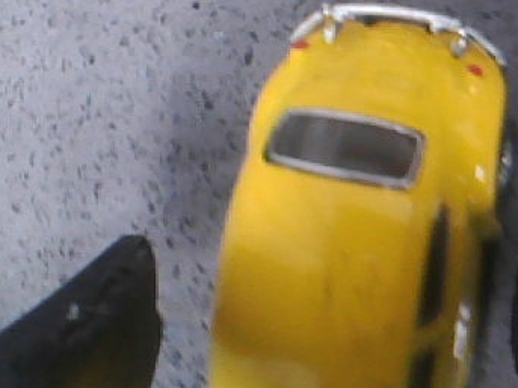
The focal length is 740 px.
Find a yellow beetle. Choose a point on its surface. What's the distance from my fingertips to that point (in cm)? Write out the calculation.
Where the fingertips would meet: pixel (326, 321), depth ≈ 11.6 cm
Yellow beetle: pixel (379, 159), depth ≈ 11.2 cm
Ahead = object depth − fingertip depth = 11.2 − 11.6 = -0.4 cm
Right of the fingertips ≈ 0.8 cm
Down from the fingertips ≈ -2.6 cm
Distance = √(ahead² + right² + down²) = √((-0.4)² + 0.8² + (-2.6)²) = 2.7 cm
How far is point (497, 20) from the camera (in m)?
0.135
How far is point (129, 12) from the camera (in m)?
0.166
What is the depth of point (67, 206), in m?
0.177
